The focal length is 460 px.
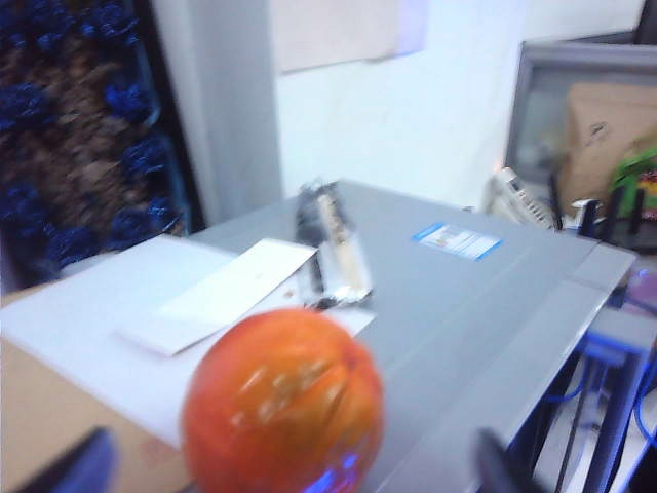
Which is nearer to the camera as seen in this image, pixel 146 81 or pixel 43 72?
pixel 43 72

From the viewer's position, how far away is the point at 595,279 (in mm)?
343

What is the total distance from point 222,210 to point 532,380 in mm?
610

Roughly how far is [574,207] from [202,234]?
75.0cm

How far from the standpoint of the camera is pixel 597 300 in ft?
1.049

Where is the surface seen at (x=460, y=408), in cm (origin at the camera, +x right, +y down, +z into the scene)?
(6.1, 8.0, 23.3)

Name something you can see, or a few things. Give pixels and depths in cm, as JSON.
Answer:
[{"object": "orange", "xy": [283, 402], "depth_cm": 14.5}]

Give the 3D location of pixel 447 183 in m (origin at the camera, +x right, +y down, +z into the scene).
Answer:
(0.211, -0.124, 0.895)

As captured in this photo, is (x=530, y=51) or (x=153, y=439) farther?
(x=530, y=51)

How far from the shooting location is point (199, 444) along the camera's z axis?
0.494 ft

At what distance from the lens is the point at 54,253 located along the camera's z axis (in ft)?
1.575

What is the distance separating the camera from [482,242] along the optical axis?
39.7 centimetres

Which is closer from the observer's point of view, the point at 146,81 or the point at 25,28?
the point at 25,28

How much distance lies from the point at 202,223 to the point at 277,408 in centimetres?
46.8

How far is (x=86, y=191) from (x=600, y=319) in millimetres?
496

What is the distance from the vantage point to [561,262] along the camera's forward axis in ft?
1.196

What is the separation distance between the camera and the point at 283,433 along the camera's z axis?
14.3 centimetres

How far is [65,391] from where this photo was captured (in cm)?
24.3
